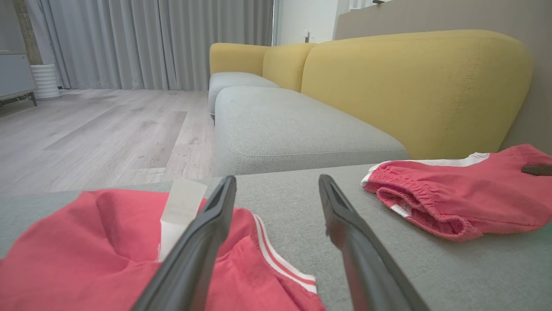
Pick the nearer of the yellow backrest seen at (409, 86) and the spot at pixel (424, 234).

spot at pixel (424, 234)

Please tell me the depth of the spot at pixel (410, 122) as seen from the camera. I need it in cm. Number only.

67.5

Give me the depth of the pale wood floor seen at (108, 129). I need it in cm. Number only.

148.6

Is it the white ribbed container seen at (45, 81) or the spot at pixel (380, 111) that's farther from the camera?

white ribbed container seen at (45, 81)

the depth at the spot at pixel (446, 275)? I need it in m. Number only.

0.177

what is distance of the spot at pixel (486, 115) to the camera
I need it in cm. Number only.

56.8

